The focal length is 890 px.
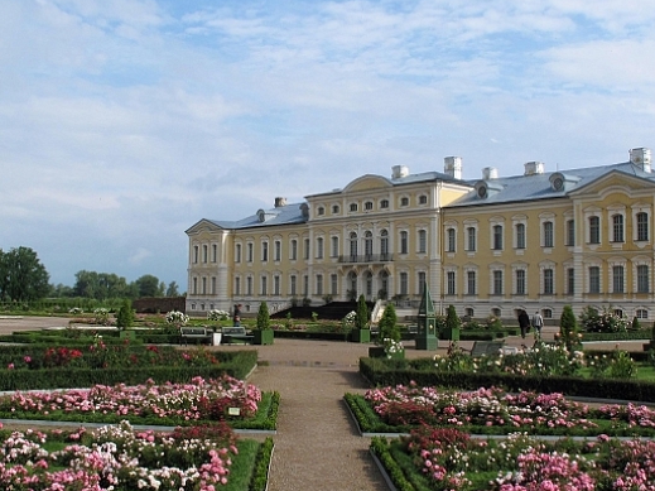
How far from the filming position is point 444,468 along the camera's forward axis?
820 centimetres

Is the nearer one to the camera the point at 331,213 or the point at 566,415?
the point at 566,415

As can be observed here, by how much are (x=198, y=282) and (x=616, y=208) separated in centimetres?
3327

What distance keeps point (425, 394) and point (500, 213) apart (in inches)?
1416

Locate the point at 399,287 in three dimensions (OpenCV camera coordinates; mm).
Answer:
(4180, 2420, 51712)

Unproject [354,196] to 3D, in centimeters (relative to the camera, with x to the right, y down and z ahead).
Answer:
(161, -300, 5414)

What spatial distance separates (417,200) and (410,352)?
28.5m

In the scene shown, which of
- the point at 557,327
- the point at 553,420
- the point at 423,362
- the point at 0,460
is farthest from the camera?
the point at 557,327

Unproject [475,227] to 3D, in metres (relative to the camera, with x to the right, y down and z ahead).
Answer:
(8.01, -0.96, 48.27)

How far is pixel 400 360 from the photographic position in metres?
16.0

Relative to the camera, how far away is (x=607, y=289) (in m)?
41.7

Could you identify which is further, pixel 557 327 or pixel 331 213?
pixel 331 213

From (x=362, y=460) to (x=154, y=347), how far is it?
8.29m

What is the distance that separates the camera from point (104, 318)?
35.8 meters

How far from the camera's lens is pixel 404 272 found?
169 feet

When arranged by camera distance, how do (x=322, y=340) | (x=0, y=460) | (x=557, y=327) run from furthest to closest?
(x=557, y=327)
(x=322, y=340)
(x=0, y=460)

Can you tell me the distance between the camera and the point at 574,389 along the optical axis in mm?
14084

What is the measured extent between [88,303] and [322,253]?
15.5m

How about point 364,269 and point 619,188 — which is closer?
point 619,188

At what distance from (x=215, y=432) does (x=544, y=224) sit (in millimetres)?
38313

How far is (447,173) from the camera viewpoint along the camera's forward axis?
5243 centimetres

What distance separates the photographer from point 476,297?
4801 cm

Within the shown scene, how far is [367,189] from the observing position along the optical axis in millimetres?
53143
